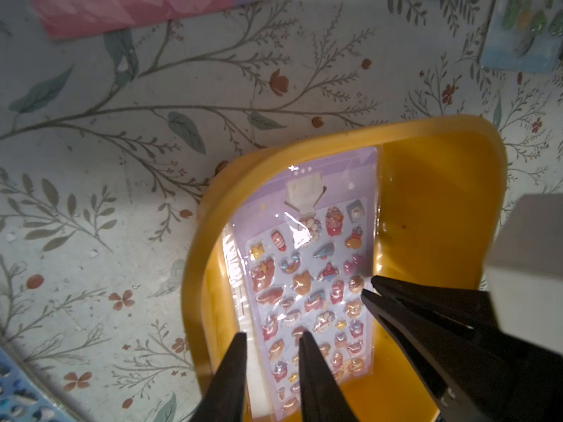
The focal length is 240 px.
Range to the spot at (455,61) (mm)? 172 mm
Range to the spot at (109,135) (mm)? 103 mm
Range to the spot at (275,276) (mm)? 145 mm
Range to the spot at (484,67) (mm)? 185 mm
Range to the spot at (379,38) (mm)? 143 mm
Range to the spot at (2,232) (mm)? 98 mm
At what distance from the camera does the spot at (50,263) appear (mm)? 109 mm
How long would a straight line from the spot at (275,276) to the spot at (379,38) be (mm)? 147 mm
